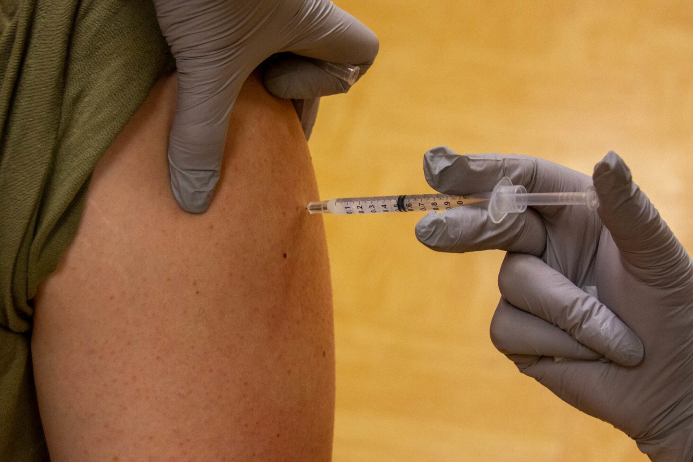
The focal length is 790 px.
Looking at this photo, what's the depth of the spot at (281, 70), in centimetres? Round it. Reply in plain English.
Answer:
The camera sees the spot at (281, 70) at a depth of 37 centimetres.
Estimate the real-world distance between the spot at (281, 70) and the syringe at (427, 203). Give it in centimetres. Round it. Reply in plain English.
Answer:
The actual distance between the spot at (281, 70) and the syringe at (427, 203) is close to 9 centimetres.
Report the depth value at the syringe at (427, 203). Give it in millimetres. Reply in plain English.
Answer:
Measured from the camera, the syringe at (427, 203) is 367 millimetres away.
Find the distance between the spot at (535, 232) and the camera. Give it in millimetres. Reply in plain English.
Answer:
The estimated depth of the spot at (535, 232) from the camera is 358 millimetres.
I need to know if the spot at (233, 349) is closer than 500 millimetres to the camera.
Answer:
yes
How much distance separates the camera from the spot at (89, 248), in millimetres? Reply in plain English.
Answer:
The spot at (89, 248) is at a depth of 308 millimetres.
